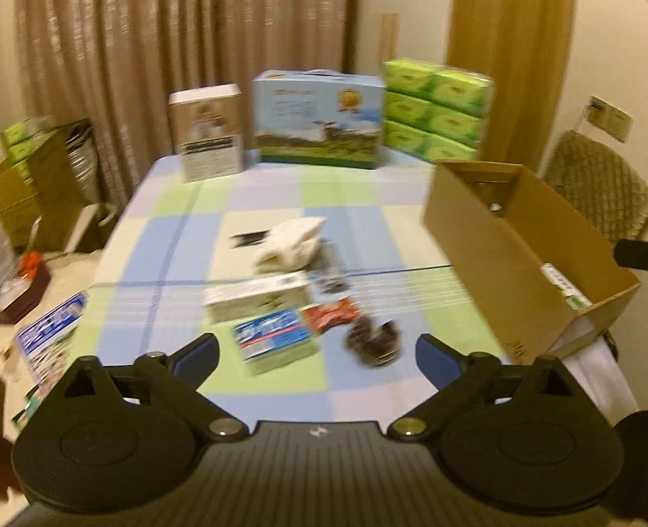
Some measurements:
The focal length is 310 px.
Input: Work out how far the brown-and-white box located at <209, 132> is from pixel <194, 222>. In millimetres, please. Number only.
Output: 199
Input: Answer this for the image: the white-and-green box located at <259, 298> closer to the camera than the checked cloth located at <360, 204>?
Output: yes
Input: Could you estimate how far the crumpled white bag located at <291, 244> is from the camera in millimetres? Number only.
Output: 422
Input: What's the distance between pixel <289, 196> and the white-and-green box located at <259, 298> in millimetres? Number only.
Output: 285
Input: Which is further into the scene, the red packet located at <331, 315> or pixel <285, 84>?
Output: pixel <285, 84>
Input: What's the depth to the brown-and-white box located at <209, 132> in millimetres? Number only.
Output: 574
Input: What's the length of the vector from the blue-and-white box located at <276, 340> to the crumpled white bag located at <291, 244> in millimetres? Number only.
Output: 143
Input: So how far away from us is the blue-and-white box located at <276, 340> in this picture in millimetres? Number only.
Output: 332
